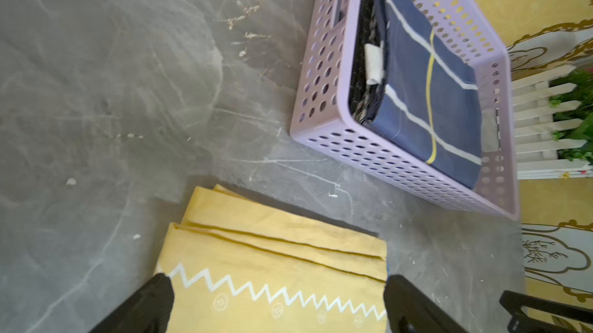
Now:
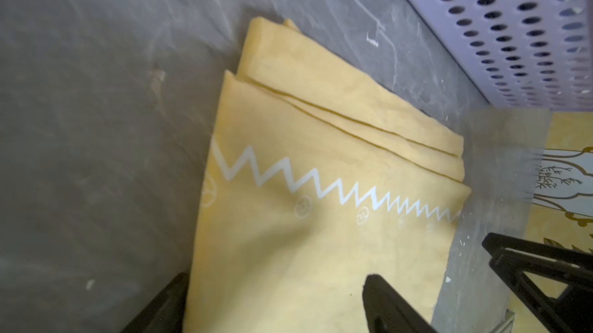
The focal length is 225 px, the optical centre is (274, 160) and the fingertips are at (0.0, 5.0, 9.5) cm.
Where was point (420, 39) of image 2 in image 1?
[367, 183]
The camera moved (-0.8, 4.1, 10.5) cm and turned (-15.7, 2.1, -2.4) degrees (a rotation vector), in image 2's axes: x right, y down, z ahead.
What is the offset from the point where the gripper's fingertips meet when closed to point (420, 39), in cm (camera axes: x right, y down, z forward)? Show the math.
Same point in image 1: (367, 183)
Lens distortion: small, but non-square pixels can throw off triangulation
Depth ≈ 17.2 cm
Right of the camera ≈ 11.2 cm
Down from the camera ≈ -8.6 cm
From the fingertips = (right, down, depth) − fingertips = (11.2, -8.6, 17.2) − (0.0, 5.0, 9.5) = (11.2, -13.6, 7.7) cm
If I closed now, would that point be between the fingertips? no
